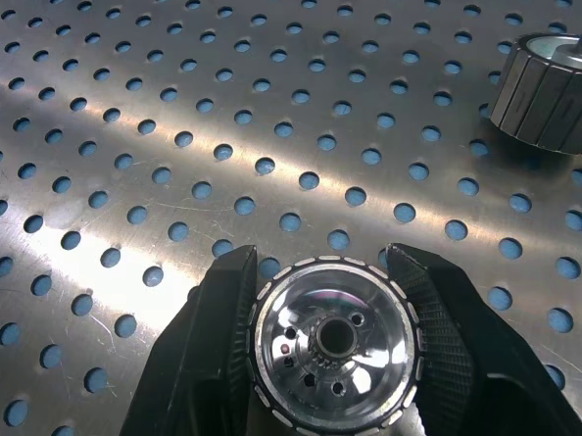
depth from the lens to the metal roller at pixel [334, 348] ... 81 mm
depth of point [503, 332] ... 66 mm
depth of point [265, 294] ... 90 mm
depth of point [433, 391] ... 77 mm
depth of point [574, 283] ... 114 mm
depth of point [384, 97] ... 143 mm
